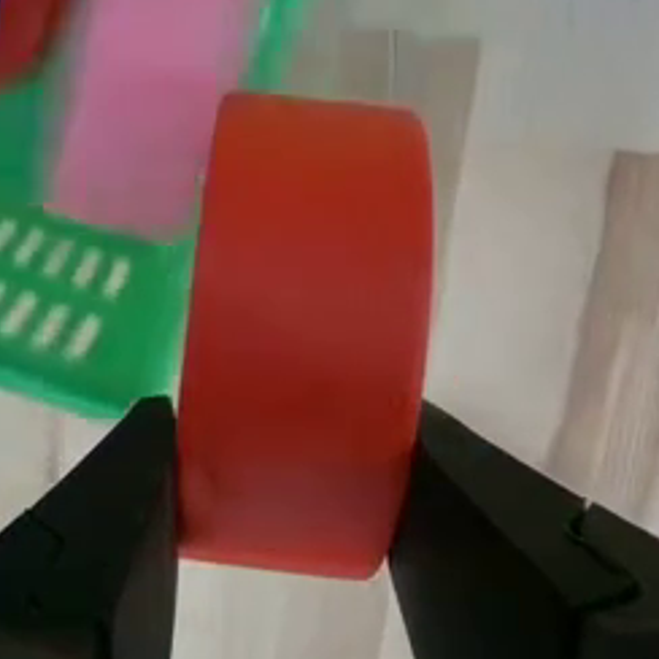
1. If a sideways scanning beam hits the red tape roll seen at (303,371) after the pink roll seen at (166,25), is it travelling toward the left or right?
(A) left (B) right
B
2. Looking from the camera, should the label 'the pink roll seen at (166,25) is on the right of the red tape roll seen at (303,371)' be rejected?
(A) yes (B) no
A
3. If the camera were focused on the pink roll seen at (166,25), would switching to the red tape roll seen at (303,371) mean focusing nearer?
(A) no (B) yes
B
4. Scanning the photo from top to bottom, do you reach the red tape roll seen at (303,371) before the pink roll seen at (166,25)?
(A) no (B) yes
A
